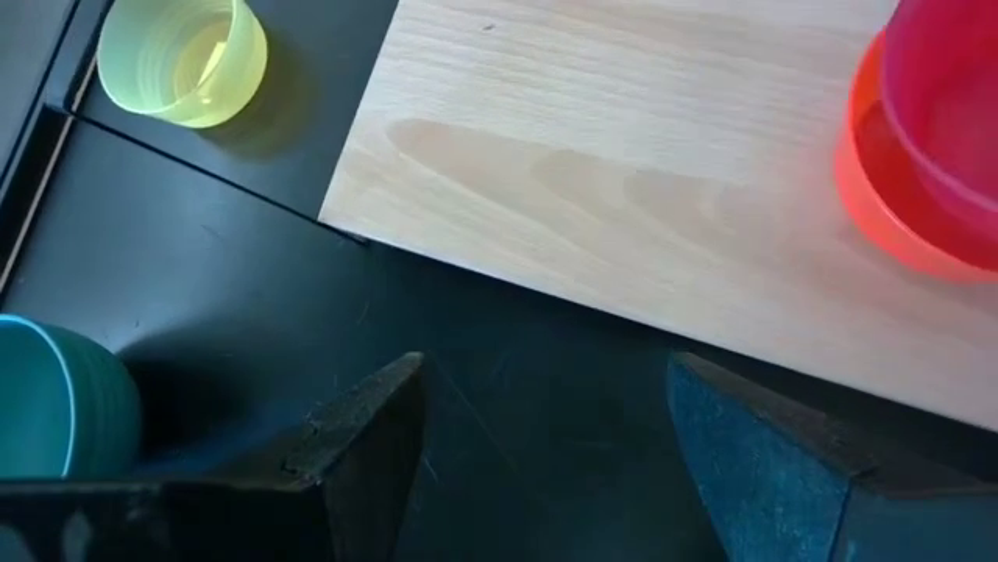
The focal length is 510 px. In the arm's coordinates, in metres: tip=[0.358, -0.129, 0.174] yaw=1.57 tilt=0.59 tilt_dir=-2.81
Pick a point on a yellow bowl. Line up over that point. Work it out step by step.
Yellow bowl: pixel (184, 58)
Going straight down, the gripper lands at: (592, 386)
Gap right in the picture: about -0.308 m
Gap up in the picture: about 0.255 m
Picture right, in the arm's axes = (cos(yaw), sin(yaw)) = (cos(1.57), sin(1.57)) = (0.001, 1.000)
Picture up, in the arm's axes = (-sin(yaw), cos(yaw)) = (-1.000, 0.001)
Move = gap right * picture right + gap up * picture up = -0.308 * (0.001, 1.000) + 0.255 * (-1.000, 0.001) = (-0.255, -0.308) m
Target = tip + move = (0.358, -0.129) + (-0.255, -0.308) = (0.103, -0.437) m
Length of the move = sqrt((-0.255)^2 + (-0.308)^2) = 0.400 m
Lined up before moving (within 0.02 m)? 0.400 >= 0.02, so no
